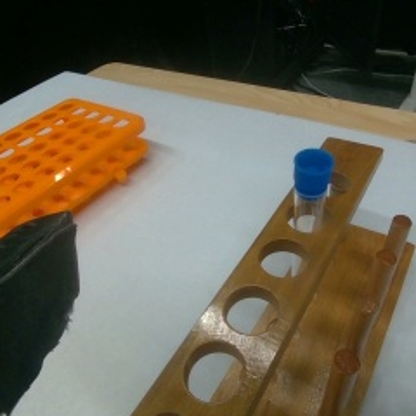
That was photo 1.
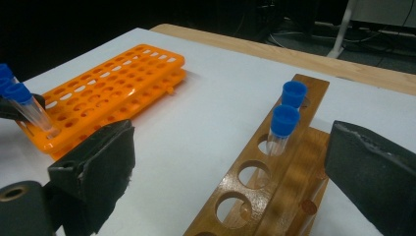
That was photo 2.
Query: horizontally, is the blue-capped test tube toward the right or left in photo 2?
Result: left
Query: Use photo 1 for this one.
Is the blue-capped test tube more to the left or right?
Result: right
